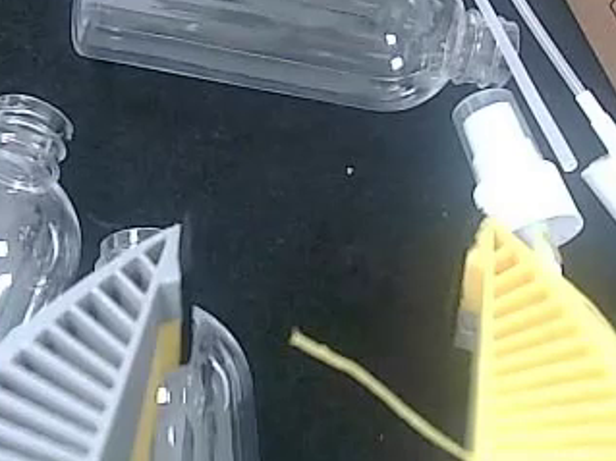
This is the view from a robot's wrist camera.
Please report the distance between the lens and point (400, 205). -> About 23.5 centimeters from the camera.
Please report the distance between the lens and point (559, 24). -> About 28.1 centimeters from the camera.
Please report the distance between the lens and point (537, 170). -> About 21.7 centimeters from the camera.
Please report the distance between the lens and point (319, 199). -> About 23.1 centimeters from the camera.
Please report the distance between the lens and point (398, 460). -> About 20.4 centimeters from the camera.
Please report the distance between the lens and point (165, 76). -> About 24.0 centimeters from the camera.
